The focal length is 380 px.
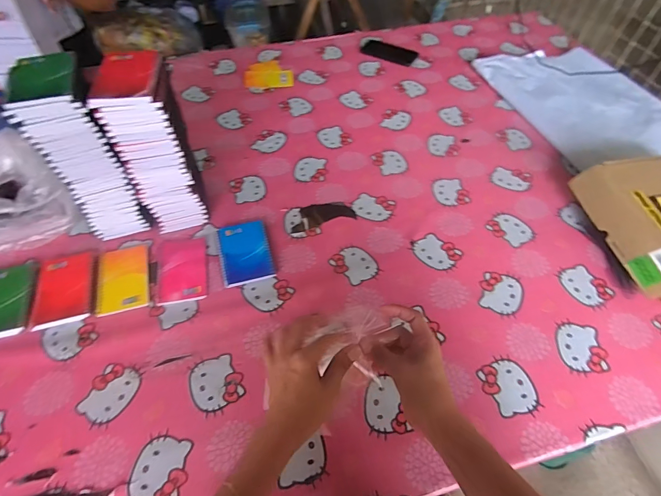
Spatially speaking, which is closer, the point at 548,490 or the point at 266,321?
the point at 266,321

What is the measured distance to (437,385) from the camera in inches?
16.08

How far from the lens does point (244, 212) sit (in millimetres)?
781

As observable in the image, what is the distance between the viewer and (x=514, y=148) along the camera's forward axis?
911 millimetres

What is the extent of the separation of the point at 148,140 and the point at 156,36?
1.96 meters

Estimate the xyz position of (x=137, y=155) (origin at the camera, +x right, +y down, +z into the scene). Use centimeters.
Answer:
(-30.6, -14.7, 60.8)

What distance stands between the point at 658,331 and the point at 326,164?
0.69 m

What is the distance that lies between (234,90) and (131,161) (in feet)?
1.78

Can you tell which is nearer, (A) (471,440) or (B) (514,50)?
(A) (471,440)

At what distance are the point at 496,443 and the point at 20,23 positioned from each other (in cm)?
123.5

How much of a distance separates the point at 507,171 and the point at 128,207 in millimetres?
785

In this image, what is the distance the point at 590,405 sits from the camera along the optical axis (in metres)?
0.56

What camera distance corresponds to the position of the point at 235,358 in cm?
59.6

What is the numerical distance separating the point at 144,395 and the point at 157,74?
0.48 meters

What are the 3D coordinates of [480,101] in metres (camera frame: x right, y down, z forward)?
(0.403, -0.395, 1.030)

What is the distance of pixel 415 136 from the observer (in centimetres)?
93.3

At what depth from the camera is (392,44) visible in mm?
1211

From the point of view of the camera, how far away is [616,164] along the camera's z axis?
0.74 m

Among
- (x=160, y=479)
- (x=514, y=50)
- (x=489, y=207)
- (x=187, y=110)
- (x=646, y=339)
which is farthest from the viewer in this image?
(x=514, y=50)

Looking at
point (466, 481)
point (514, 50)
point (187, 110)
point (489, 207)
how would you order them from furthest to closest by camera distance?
1. point (514, 50)
2. point (187, 110)
3. point (489, 207)
4. point (466, 481)

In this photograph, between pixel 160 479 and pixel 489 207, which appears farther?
pixel 489 207

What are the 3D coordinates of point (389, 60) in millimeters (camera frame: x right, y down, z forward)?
(180, -573, 1169)

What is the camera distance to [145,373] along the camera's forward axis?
0.58m
